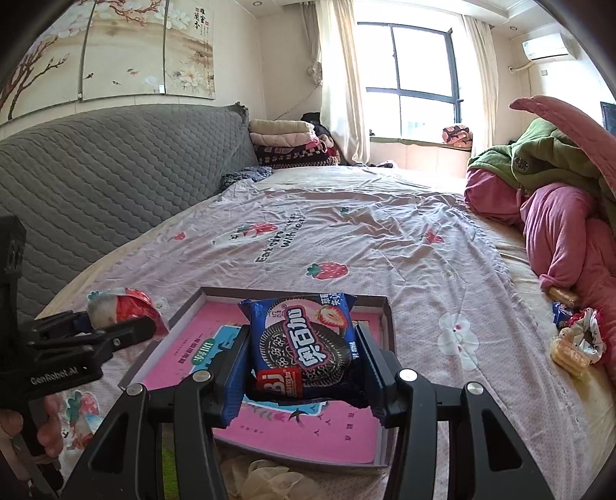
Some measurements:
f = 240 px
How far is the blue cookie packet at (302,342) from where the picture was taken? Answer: around 4.0 inches
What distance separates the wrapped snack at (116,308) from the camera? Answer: around 5.3 inches
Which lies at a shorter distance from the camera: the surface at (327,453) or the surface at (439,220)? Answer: the surface at (327,453)
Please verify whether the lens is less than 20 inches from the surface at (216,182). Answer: no
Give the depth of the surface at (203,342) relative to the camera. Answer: around 11.9 inches
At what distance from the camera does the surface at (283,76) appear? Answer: around 80.7 inches
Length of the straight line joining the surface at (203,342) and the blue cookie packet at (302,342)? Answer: around 10.2 inches
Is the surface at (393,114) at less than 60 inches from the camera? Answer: no
